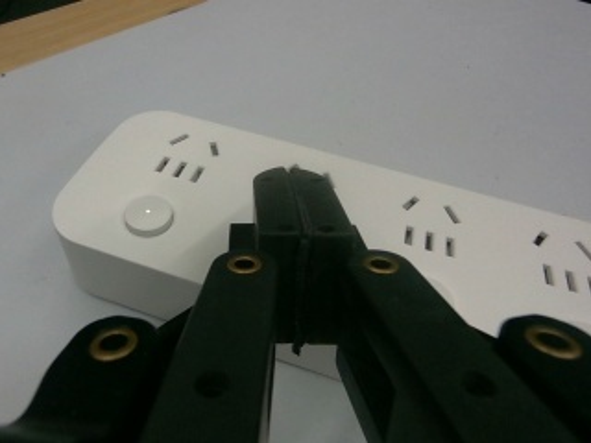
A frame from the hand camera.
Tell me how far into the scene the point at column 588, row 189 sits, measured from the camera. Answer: 20.7 cm
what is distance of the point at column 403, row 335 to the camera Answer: 6.2 cm
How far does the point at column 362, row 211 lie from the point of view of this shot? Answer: 13.7 cm
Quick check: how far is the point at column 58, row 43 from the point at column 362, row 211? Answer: 25.7 cm
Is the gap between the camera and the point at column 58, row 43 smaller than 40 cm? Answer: yes
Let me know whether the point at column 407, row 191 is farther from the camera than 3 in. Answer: yes
